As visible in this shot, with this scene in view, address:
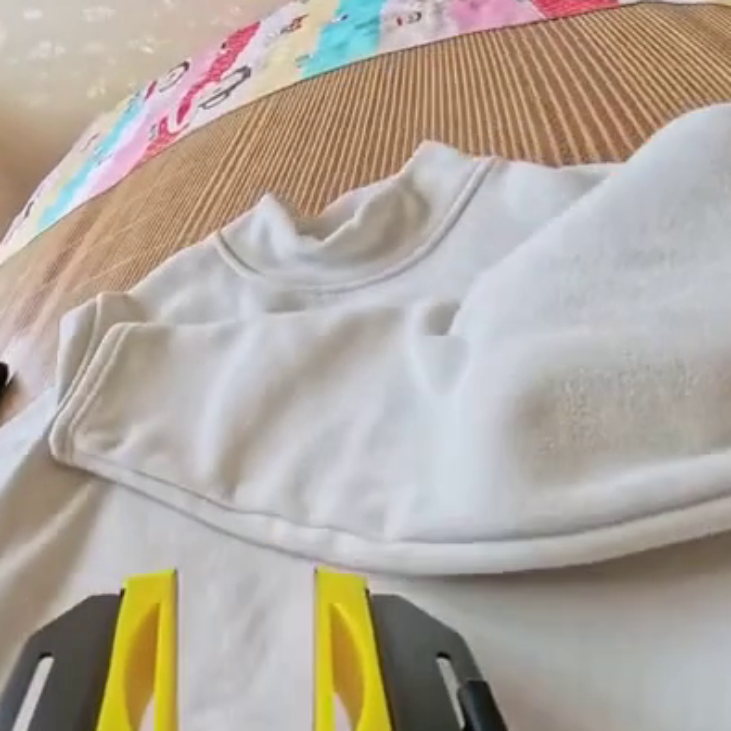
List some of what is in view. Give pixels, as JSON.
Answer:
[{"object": "white long sleeve shirt", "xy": [533, 425]}]

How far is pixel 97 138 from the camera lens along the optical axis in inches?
54.74

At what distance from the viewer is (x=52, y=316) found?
634 mm

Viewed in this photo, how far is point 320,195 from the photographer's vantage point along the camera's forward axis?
0.478 metres

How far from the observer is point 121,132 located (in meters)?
1.231

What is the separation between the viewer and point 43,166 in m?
1.783

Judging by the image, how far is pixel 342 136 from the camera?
1.837 feet

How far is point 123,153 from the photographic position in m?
1.052

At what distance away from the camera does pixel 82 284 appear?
2.118 feet

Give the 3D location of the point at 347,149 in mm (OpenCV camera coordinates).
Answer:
(-8, -218, 533)

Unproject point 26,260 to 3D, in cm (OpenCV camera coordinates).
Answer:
(-63.7, -26.2, 92.7)
